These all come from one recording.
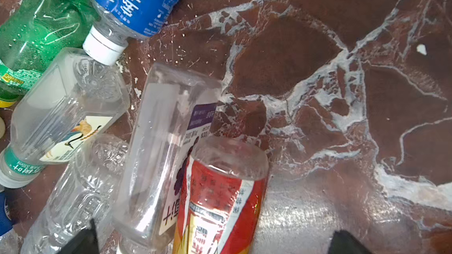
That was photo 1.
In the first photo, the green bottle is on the left.
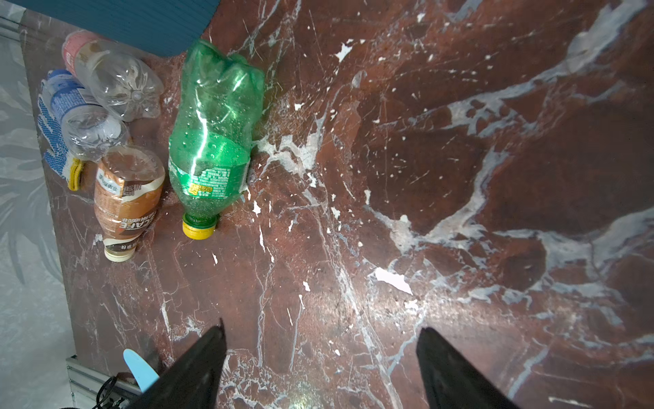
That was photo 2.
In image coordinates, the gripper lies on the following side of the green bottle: right.
